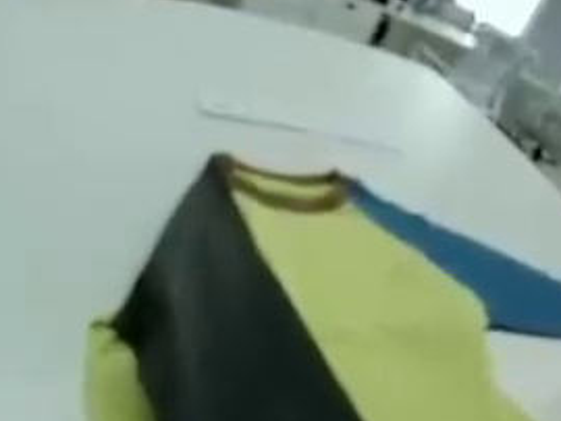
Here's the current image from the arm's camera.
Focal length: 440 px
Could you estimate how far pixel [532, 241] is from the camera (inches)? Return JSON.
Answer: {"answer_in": 21.7}
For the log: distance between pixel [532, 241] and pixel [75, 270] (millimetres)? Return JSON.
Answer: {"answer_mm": 568}
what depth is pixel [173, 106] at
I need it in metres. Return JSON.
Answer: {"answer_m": 0.505}
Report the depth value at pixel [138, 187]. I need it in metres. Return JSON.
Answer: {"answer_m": 0.366}
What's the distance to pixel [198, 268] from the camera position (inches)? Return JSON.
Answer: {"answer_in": 11.6}
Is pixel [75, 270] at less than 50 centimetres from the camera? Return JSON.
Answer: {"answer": true}
